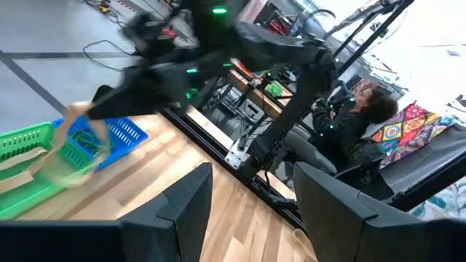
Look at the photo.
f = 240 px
How far are the gripper fingertips from the green basket at (20, 140)?
roughly 443 mm
